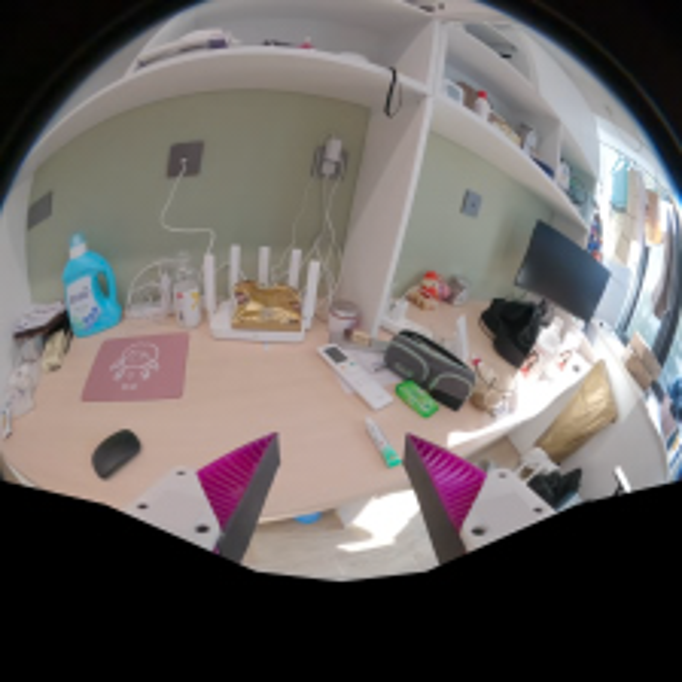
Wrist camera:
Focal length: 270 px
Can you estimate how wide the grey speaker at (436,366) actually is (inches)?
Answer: 3.4 inches
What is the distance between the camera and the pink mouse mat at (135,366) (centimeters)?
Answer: 43.5 centimeters
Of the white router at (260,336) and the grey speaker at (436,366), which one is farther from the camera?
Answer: The white router
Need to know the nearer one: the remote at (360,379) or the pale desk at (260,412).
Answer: The pale desk
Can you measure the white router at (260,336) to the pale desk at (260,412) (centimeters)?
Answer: 19.9 centimeters
